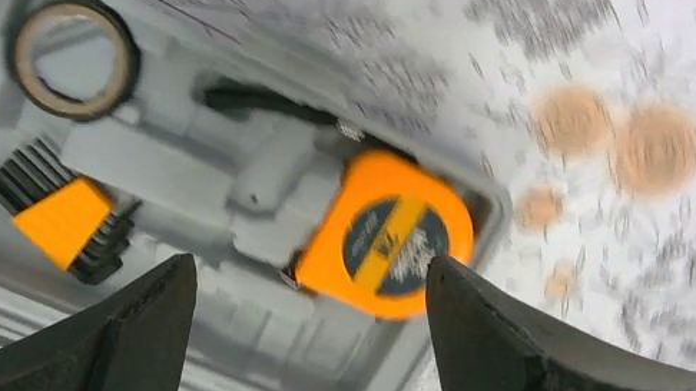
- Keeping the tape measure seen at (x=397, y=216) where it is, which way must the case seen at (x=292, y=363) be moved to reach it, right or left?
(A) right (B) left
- (A)
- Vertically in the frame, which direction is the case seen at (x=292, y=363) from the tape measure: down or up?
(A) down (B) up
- (A)
